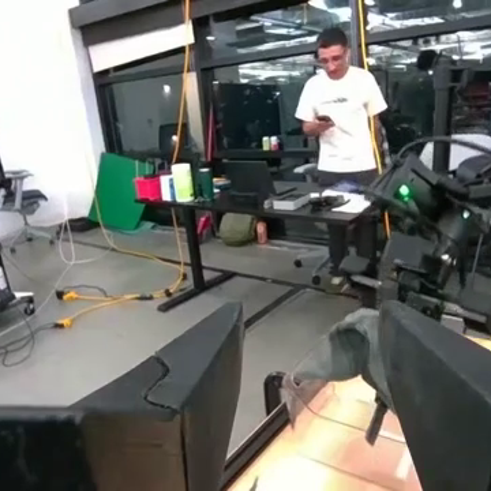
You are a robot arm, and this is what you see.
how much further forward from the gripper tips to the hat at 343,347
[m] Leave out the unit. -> 0.359
